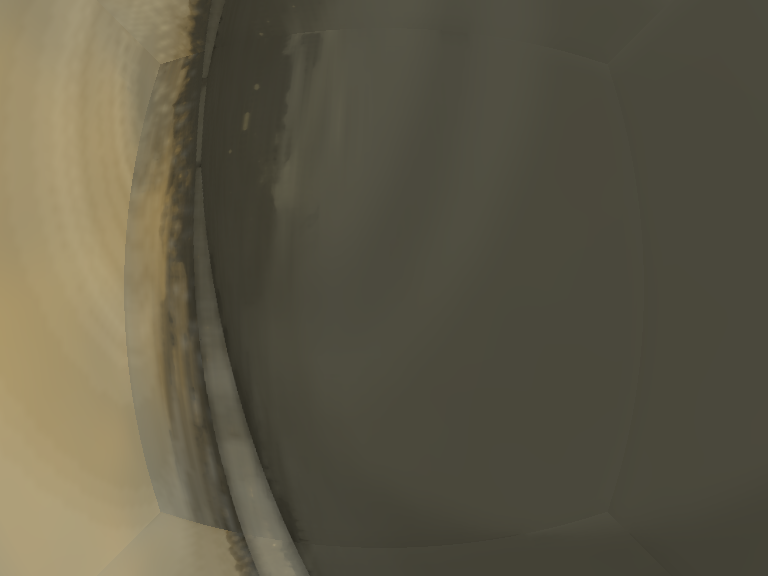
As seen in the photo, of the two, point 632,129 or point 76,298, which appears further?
point 76,298

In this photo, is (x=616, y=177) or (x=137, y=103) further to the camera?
(x=137, y=103)

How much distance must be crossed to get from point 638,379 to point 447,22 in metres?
0.14

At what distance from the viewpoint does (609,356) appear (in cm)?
7.4

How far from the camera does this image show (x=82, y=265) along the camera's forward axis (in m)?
0.12

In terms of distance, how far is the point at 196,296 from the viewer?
7.310ft

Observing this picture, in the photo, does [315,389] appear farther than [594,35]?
Yes

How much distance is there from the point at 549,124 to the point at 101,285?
245 mm

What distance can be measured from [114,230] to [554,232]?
27.9 cm

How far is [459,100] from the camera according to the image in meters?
0.11

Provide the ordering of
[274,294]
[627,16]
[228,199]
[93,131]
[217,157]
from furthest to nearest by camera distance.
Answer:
[217,157], [228,199], [274,294], [93,131], [627,16]

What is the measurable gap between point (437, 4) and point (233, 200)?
73.8cm

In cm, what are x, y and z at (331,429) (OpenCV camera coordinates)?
(-4.7, 12.8, 27.7)

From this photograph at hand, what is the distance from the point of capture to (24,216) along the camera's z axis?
0.07m

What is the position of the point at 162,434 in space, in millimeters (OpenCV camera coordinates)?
(-219, 145, 254)

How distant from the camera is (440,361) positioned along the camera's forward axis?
0.14 metres

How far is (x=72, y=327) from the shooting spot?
0.10m

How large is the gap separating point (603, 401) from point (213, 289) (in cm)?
268.2

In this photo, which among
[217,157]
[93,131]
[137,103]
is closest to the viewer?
[93,131]

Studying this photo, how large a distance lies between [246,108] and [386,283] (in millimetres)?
560

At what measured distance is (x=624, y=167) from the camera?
0.211 feet

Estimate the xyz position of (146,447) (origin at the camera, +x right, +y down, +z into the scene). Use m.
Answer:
(-0.181, 0.122, 0.186)

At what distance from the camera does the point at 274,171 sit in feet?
1.15
